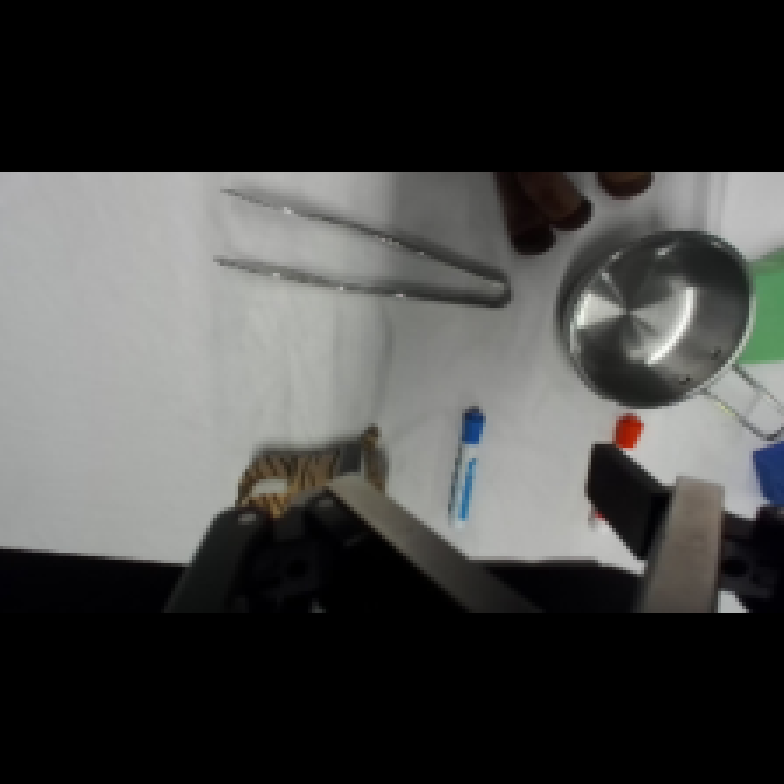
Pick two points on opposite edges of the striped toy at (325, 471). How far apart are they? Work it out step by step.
Physical span: about 13.1 cm
Edge pixels: (240, 489), (384, 460)
Apparent span = sqrt((384 - 240)^2 + (489 - 460)^2) = 147 px
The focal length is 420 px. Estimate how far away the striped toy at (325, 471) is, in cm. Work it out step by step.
Distance = focal length * physical span / apparent span = 420 * 13.1 / 147 = 37.4 cm
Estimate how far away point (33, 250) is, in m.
0.346
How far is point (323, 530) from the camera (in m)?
0.099
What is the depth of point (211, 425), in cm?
40.2
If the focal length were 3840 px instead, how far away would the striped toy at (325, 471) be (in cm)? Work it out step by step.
Distance = focal length * physical span / apparent span = 3840 * 13.1 / 147 = 342.2 cm
